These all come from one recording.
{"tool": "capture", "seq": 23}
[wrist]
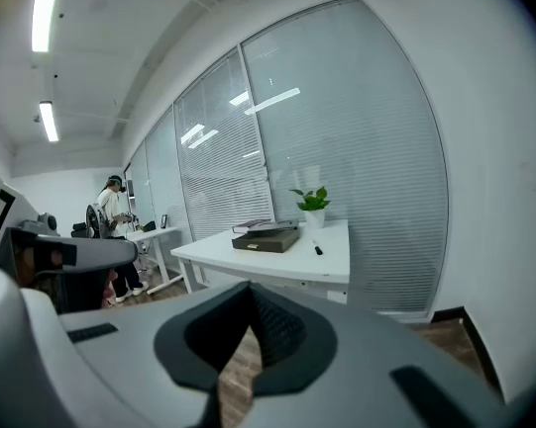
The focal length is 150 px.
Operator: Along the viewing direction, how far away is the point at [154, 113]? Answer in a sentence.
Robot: That's 1.58 m.
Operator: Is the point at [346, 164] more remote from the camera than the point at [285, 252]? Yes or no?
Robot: Yes
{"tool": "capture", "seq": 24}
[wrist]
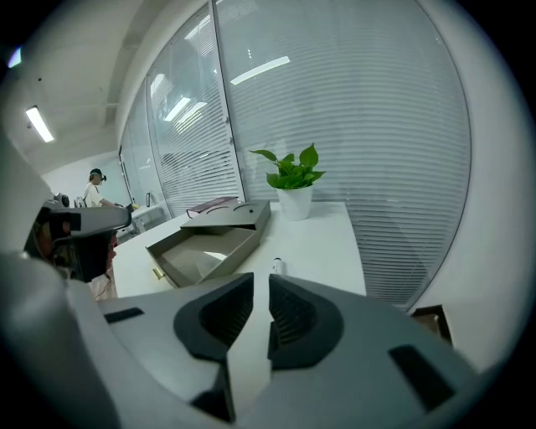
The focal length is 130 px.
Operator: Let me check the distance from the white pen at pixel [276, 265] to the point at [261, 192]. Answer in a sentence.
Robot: It comes to 0.45 m.
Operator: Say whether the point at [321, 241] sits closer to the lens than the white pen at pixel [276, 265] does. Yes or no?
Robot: No
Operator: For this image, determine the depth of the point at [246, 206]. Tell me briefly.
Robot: 0.41 m or so.
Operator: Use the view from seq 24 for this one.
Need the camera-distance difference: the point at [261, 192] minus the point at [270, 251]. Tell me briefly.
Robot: 0.36 m.
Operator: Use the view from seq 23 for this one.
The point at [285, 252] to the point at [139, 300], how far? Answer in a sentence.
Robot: The distance is about 1.97 m.
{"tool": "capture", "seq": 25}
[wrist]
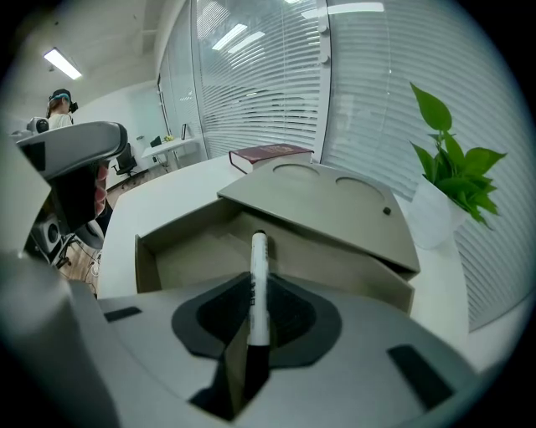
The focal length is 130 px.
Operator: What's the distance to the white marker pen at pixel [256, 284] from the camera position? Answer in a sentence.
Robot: It's about 0.10 m away.
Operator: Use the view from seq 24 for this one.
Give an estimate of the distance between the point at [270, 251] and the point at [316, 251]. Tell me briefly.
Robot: roughly 0.09 m
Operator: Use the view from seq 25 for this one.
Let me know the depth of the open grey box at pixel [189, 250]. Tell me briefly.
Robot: Estimated at 0.14 m.
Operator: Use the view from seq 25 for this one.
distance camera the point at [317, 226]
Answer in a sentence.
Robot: Its depth is about 0.11 m.
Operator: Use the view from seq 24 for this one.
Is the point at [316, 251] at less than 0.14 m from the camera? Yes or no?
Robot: No
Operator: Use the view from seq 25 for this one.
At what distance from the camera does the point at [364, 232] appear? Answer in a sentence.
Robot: The depth is 0.10 m.
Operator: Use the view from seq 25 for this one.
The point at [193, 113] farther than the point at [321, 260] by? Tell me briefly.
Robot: Looks like 0.77 m.
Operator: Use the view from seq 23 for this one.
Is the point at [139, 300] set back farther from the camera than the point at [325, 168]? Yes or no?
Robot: Yes
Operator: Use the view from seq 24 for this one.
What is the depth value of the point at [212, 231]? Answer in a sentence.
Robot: I'd say 0.34 m.
